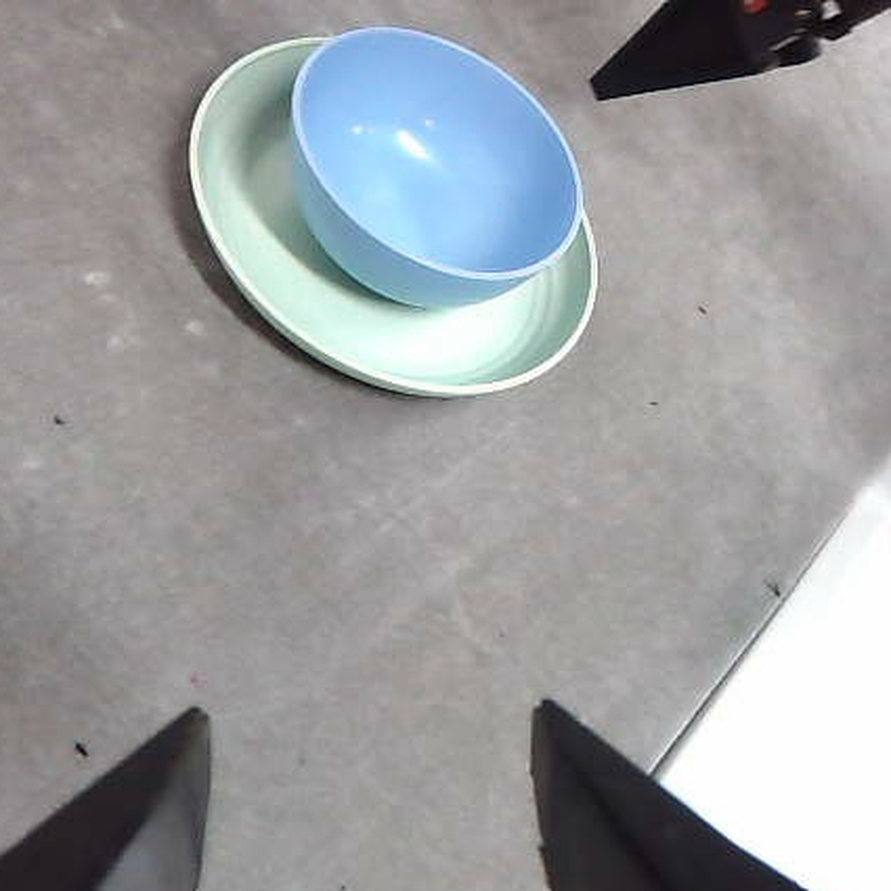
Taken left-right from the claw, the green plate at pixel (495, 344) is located fifty-seven millimetres to the right.
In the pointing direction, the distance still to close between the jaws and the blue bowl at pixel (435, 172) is three hundred ninety-three millimetres.
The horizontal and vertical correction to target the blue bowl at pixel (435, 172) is twenty-nine millimetres to the right and sixty millimetres up.
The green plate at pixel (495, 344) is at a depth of four hundred fifty-three millimetres.
